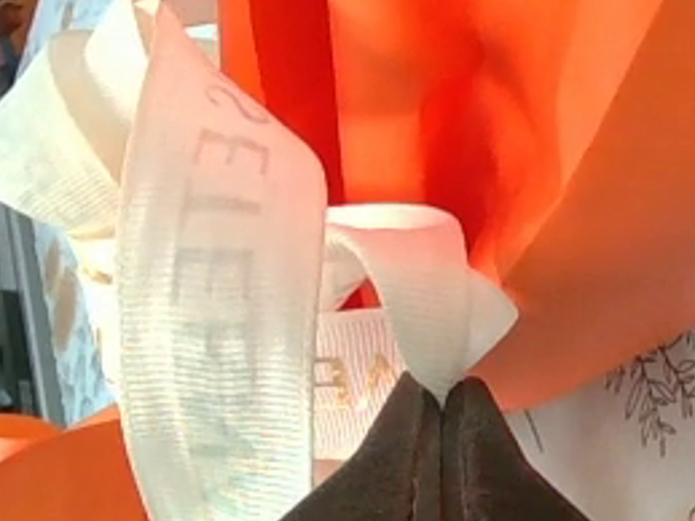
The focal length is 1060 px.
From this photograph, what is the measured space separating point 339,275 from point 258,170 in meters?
0.019

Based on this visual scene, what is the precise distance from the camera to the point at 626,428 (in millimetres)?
188

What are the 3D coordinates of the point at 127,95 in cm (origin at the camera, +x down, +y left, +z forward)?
(-2.8, 3.7, 18.4)

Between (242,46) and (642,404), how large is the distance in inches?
3.65

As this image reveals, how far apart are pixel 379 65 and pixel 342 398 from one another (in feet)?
0.162

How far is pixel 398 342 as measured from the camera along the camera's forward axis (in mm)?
133

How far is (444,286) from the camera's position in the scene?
0.130 m

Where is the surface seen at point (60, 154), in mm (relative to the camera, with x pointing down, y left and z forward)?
(-18, 48, 183)

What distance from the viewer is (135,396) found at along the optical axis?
15.1 cm

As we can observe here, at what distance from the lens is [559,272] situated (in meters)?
0.123

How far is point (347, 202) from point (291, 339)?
2.6 cm

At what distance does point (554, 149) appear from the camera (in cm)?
11.0

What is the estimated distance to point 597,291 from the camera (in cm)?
12.9

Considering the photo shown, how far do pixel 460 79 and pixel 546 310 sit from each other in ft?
0.105

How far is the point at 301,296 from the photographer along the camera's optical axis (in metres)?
0.138

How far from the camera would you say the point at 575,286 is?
0.416 ft

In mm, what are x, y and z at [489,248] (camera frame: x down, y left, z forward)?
(-2, -18, 135)

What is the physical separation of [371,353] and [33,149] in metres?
0.074
